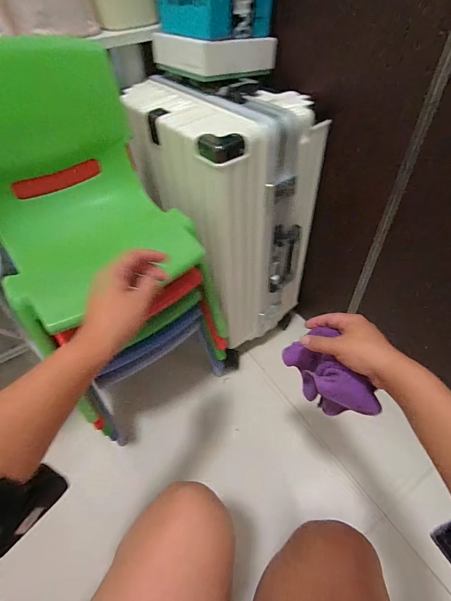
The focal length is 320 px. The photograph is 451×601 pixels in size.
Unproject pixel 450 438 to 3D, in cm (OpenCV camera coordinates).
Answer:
(20.1, 12.3, 28.3)

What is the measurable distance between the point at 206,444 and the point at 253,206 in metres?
0.633

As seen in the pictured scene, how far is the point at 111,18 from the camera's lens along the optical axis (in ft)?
2.102

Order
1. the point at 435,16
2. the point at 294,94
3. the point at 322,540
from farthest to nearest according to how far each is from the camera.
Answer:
the point at 294,94
the point at 435,16
the point at 322,540

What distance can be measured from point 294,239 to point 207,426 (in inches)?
21.74

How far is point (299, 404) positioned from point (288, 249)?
446 millimetres

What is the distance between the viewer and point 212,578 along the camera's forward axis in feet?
1.074

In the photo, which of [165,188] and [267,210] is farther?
[165,188]

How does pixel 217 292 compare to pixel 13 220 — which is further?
pixel 217 292

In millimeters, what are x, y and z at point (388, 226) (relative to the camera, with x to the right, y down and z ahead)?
(316, -143, 614)

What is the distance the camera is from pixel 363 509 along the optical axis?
74.6cm

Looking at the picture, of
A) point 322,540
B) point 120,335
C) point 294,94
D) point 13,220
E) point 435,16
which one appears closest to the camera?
point 120,335

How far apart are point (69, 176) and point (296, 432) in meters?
0.819

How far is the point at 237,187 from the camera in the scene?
0.549 metres

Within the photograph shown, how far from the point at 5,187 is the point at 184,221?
0.306 meters

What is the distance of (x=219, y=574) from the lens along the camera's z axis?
1.081ft

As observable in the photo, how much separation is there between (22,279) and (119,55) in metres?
0.572

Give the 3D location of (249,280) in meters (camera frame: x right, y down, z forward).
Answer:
(0.057, -0.048, 0.749)

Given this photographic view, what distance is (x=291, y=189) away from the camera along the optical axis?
24.56 inches

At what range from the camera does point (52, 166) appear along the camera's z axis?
1.893 feet

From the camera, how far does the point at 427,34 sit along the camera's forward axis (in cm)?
44.2

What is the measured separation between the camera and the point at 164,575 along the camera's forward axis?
320 millimetres

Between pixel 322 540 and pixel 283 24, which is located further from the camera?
pixel 283 24
